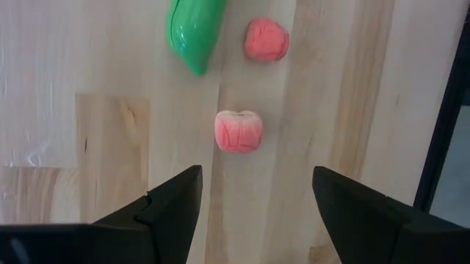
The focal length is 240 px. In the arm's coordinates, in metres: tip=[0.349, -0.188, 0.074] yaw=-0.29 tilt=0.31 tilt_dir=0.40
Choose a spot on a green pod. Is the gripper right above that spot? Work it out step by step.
Green pod: at (194, 15)
Spot straight below the gripper: (237, 155)
Error right in the image ≈ -0.025 m
Error up in the image ≈ 0.079 m
Image right, in the arm's axes = (cos(yaw), sin(yaw)) = (cos(-0.29), sin(-0.29)) = (0.958, -0.286)
Image up, in the arm's axes = (-sin(yaw), cos(yaw)) = (0.286, 0.958)
Move = error right * image right + error up * image up = -0.025 * (0.958, -0.286) + 0.079 * (0.286, 0.958) = (-0.001, 0.083) m
Target = tip + move = (0.349, -0.188) + (-0.001, 0.083) = (0.348, -0.105) m
Distance to move = sqrt((-0.001)^2 + 0.083^2) = 0.083 m
Lined up (within 0.02 m)? 0.083 >= 0.02, so no
